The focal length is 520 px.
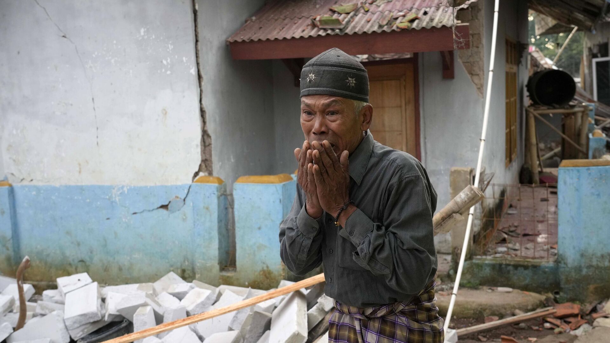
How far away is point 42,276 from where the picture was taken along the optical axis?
685 cm

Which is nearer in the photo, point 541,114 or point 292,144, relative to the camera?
point 292,144

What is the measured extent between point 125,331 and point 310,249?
374 centimetres

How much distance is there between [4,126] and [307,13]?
4260mm

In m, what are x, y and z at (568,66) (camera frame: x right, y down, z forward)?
(14.48, -5.77, 28.73)

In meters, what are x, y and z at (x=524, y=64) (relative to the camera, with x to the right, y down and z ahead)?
(5.24, -2.56, 12.49)

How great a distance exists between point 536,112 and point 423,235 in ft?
33.2

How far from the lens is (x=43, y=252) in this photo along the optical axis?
6.82m

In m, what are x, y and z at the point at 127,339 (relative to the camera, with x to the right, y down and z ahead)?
(-1.40, 1.33, 4.13)

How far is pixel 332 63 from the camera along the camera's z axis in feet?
6.32

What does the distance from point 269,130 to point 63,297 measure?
348 cm

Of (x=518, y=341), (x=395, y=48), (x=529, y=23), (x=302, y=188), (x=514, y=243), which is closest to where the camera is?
(x=302, y=188)

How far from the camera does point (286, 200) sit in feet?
19.3

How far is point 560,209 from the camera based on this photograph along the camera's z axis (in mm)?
5266

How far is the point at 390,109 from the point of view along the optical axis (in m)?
7.18

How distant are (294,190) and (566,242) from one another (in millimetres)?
2937

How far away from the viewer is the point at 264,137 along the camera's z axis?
7.51 m

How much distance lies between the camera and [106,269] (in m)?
6.61

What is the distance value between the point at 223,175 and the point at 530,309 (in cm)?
373

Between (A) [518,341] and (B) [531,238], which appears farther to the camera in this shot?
(B) [531,238]

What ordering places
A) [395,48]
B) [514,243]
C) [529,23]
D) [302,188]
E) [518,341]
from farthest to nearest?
1. [529,23]
2. [514,243]
3. [395,48]
4. [518,341]
5. [302,188]

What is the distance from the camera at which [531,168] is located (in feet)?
35.7

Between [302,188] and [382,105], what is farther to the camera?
[382,105]
